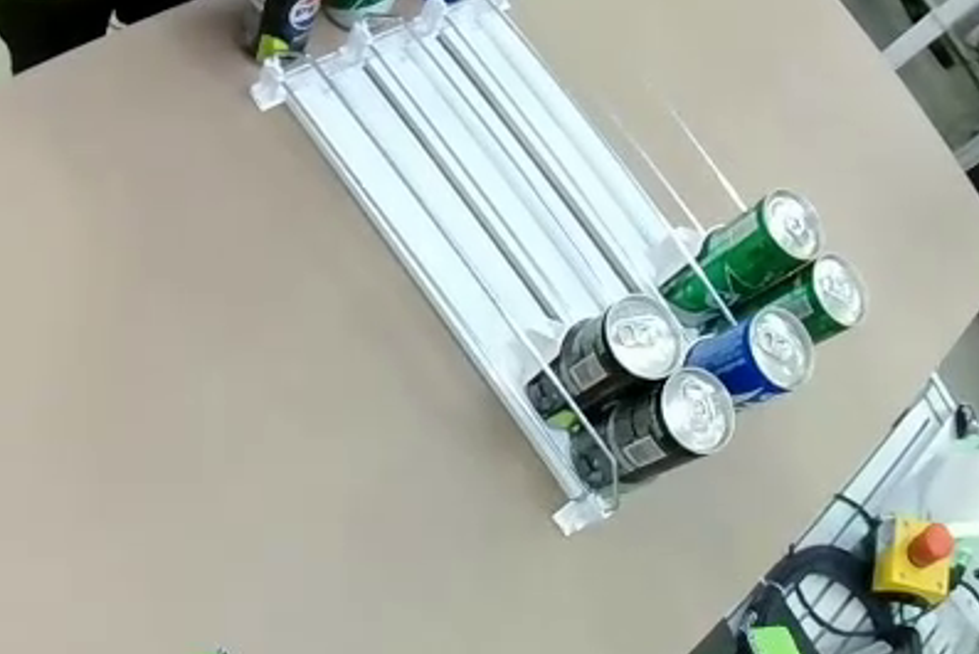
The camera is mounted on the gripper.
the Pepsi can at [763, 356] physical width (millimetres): 46
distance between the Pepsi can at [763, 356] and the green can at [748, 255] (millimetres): 90
